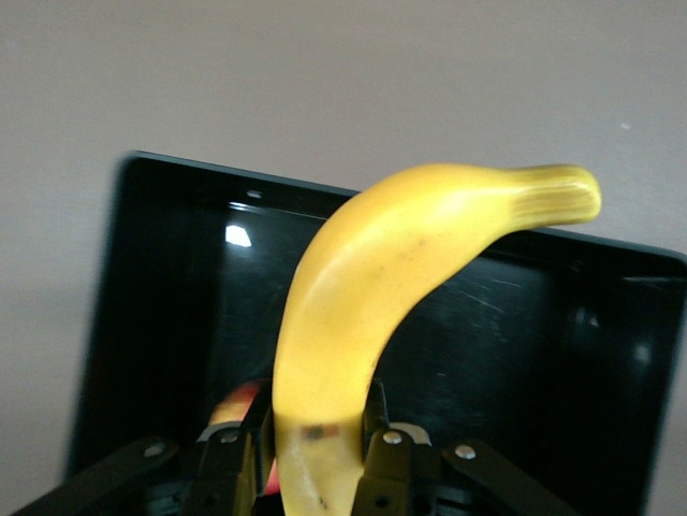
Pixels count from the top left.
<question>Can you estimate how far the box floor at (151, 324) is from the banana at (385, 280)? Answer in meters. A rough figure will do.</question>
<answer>0.22 m</answer>
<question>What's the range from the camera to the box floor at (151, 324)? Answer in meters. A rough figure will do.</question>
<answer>0.28 m</answer>
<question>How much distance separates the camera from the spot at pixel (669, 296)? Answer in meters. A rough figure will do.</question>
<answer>0.23 m</answer>
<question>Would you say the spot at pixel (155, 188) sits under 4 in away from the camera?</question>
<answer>nope</answer>
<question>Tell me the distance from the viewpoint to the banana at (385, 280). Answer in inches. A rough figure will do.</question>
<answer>5 in</answer>
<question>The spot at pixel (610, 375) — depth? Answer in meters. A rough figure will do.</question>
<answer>0.27 m</answer>
